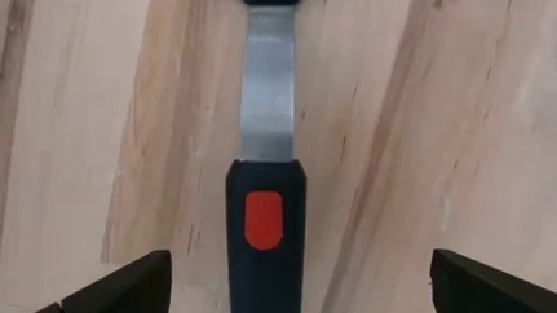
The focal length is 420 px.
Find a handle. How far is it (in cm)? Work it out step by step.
Pixel: (266, 184)
Edge pixels: (230, 294), (300, 294)
Size in the image = 300 − 230 = 70 px
Real size ≈ 2.4 cm
Depth = focal length × real size / size in the image = 420 × 2.4 / 70 = 14.4 cm
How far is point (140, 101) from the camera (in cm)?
15.9
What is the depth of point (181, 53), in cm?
15.5
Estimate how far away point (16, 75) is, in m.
0.160
